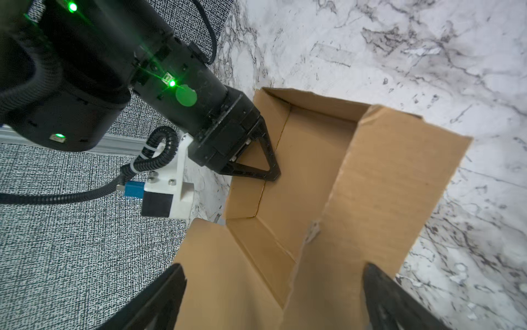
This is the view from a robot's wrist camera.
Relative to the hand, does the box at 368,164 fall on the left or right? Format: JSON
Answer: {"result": "right"}
